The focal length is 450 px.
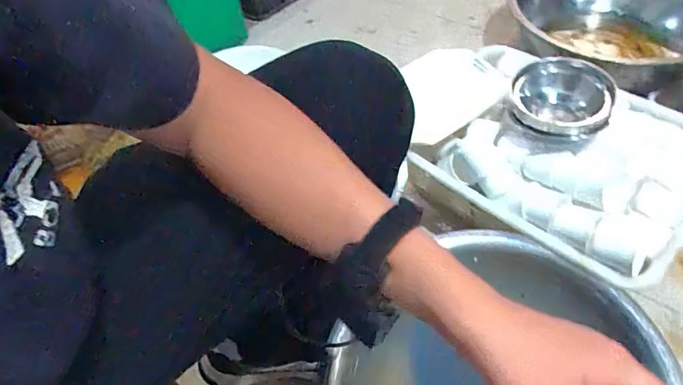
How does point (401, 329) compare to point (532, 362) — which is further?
point (401, 329)

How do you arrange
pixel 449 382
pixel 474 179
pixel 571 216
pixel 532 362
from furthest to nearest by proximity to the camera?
pixel 474 179
pixel 571 216
pixel 449 382
pixel 532 362

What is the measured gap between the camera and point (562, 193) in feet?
2.286

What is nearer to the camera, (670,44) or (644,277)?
(644,277)

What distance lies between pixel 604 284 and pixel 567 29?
971 mm

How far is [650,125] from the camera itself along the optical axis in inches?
31.83

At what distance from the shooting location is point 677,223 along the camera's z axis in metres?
0.663

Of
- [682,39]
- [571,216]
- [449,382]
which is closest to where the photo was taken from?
[449,382]

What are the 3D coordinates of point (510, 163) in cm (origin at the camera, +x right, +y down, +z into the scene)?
(30.3, -5.2, 78.5)

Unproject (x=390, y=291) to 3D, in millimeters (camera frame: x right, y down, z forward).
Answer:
(34, 67, 306)

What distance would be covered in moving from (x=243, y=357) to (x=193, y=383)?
19.1 cm

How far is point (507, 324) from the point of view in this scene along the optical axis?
0.892 feet

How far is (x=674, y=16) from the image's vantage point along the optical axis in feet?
3.596

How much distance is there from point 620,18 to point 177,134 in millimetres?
1375

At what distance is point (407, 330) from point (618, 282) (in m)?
0.319

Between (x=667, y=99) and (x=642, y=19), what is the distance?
0.349m

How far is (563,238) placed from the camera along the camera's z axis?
680 millimetres

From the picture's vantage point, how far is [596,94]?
29.66 inches

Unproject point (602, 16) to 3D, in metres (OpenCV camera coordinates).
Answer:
(0.780, -0.523, 1.278)

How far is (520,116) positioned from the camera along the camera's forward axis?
29.13 inches

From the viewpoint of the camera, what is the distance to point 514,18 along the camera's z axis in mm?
1404

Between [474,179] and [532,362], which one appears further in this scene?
[474,179]
